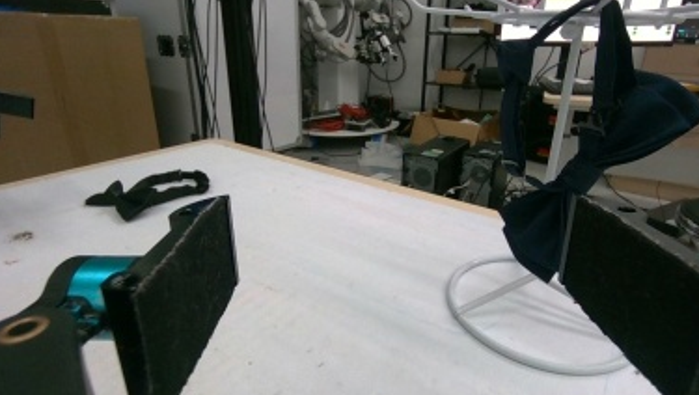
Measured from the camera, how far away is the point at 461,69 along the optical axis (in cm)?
321.3

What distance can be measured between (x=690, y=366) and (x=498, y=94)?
328.9 centimetres

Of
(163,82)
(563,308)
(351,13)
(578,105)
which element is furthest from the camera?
(351,13)

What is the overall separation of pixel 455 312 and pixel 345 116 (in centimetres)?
298.8

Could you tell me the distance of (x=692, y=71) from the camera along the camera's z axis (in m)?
1.906

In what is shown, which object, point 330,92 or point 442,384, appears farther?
point 330,92

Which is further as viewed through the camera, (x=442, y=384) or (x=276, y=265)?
(x=276, y=265)

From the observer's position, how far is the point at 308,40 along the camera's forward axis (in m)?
2.982

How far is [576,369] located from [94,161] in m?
2.091

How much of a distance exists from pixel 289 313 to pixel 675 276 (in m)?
0.264

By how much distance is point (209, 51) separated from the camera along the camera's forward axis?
5.677 feet

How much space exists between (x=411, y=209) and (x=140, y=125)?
1.895m

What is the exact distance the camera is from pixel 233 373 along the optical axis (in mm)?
248

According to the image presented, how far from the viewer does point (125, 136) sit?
1.939 metres

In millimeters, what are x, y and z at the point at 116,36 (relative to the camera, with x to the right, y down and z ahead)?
(-1035, -717, 1812)

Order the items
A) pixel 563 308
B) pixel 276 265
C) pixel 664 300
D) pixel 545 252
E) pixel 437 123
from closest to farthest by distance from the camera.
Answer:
1. pixel 664 300
2. pixel 545 252
3. pixel 563 308
4. pixel 276 265
5. pixel 437 123

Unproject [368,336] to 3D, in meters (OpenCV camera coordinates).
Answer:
(0.013, 0.095, 0.277)

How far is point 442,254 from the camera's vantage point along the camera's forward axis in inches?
14.88

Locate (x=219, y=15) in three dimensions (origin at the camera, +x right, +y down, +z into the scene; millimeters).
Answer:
(-532, -742, 1661)

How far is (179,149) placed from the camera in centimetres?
70.7

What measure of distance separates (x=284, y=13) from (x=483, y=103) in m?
1.659

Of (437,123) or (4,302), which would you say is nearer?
(4,302)

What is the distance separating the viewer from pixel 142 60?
1.921m
